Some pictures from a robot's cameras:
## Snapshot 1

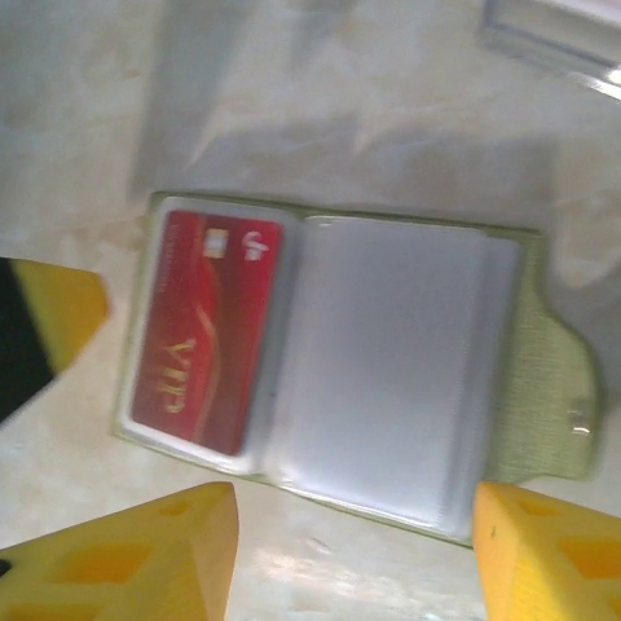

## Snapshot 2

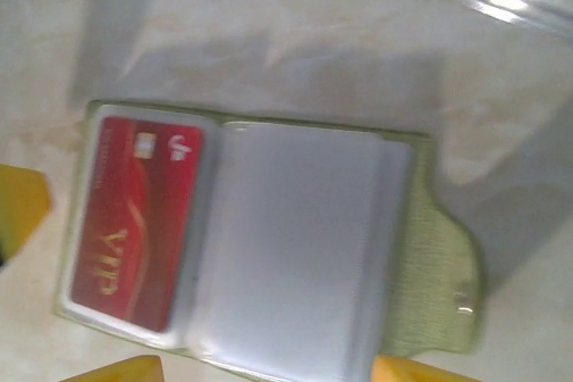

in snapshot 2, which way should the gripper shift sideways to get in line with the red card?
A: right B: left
B
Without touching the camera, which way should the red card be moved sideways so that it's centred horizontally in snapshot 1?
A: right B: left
A
